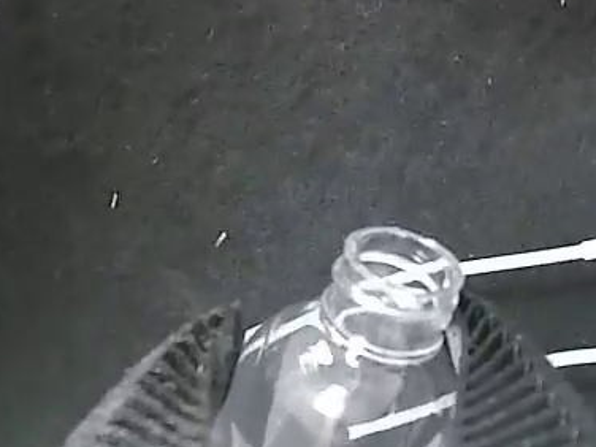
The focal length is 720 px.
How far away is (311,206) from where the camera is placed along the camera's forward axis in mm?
177

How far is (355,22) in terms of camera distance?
0.174 meters

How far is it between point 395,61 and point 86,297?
0.312 feet

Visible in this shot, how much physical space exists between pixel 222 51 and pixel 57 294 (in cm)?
7.2

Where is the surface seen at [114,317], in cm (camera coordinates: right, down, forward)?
(-4.5, 2.3, 18.2)

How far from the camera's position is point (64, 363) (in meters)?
0.183

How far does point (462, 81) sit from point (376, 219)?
3.9 centimetres

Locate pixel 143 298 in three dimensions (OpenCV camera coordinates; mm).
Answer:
(-38, 18, 181)

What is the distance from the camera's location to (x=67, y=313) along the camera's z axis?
18.3 centimetres

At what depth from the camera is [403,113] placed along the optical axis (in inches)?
6.83

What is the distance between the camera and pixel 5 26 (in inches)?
7.19

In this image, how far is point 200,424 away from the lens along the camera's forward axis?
10.0 centimetres

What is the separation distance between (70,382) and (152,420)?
0.091 m

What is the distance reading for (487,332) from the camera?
0.114 meters

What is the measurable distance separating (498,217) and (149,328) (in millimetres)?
90

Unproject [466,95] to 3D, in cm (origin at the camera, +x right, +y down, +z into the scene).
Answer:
(4.1, -3.1, 17.2)

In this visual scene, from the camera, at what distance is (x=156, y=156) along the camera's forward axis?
0.180 meters

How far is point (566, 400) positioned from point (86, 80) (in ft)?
0.443
